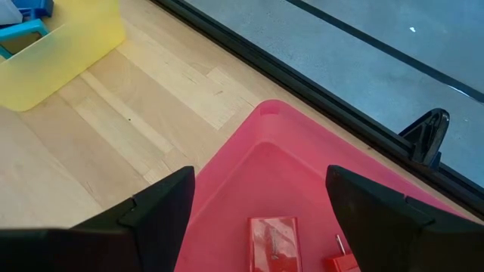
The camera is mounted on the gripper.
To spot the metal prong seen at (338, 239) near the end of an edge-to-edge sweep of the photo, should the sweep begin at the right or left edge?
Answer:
left
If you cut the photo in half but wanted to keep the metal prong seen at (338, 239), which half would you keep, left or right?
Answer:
right
